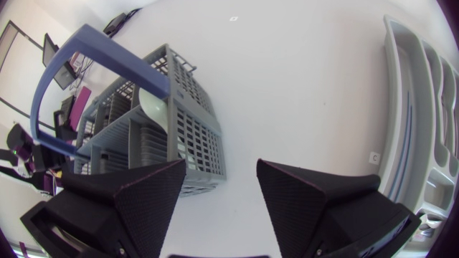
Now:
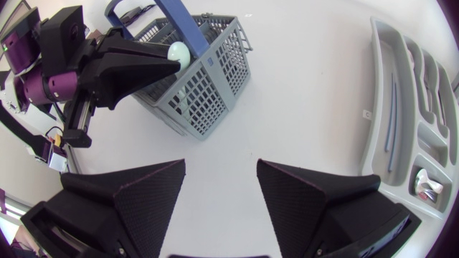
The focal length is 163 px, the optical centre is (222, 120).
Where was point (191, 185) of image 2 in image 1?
[181, 234]
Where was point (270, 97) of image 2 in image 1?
[257, 142]
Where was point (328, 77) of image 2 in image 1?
[332, 109]
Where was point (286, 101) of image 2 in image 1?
[277, 148]
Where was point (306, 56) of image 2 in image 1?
[305, 78]
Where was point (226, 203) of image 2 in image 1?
[214, 253]
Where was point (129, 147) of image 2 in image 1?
hidden
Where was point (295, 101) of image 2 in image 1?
[288, 147]
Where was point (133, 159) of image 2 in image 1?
hidden
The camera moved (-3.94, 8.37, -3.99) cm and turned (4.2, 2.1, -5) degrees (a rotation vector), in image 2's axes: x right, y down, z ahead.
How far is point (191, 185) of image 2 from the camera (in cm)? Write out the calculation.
Match in image 1: (181, 234)
Lens distortion: too large to triangulate
Depth by eye: about 22.2 cm
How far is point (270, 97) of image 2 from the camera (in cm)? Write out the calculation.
Match in image 1: (257, 142)
Lens distortion: small
With the camera's turn undone = (257, 142) rotated by (-4.2, -2.1, 5) degrees = (249, 157)
Shift in y = 157 - 97 = 60 px
Pixels from centre = 157 - 120 = 37 px
Depth = (focal length * move down - pixels from centre * move ahead) / shift = (163 * 8.37 - 37 * (-3.99)) / 60 = (1364.31 - (-147.63)) / 60 = 1511.94 / 60 = 25.2 cm
